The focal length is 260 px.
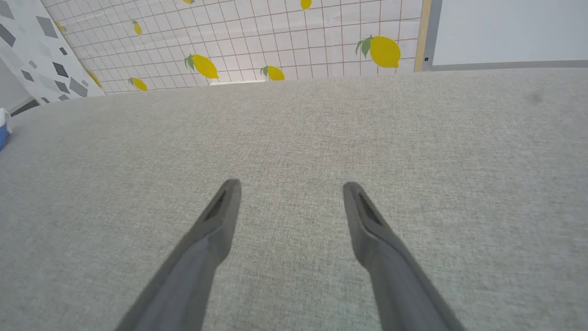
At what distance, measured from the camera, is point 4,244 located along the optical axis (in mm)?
175

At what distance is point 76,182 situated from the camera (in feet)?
0.712

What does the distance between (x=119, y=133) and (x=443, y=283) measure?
0.313 m

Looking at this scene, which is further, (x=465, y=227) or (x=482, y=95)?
(x=482, y=95)

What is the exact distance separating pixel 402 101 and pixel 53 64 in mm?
1458

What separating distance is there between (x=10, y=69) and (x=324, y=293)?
180.9cm

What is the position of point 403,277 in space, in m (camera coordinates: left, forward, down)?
(-0.028, 0.067, 0.029)

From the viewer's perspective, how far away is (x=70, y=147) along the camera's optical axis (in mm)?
272

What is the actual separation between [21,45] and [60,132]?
1225 mm

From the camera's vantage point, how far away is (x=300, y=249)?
139 millimetres

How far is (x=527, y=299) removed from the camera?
107 mm

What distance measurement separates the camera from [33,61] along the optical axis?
1.067 metres

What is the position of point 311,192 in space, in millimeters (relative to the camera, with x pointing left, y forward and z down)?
(-11, 166, 17)

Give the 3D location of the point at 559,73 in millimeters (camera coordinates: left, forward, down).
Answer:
(-252, 245, -87)

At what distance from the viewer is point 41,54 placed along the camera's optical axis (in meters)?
1.027

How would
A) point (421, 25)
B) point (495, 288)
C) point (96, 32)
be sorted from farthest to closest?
point (96, 32) → point (421, 25) → point (495, 288)

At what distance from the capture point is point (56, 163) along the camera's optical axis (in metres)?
0.250

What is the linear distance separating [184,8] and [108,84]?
0.561 m

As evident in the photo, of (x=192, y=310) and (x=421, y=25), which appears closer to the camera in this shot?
(x=192, y=310)

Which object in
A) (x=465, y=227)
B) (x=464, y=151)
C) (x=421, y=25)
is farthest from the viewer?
(x=421, y=25)

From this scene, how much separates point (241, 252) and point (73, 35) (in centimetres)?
125.0

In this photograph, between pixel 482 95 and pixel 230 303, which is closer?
pixel 230 303

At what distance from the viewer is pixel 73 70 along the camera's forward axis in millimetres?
1047
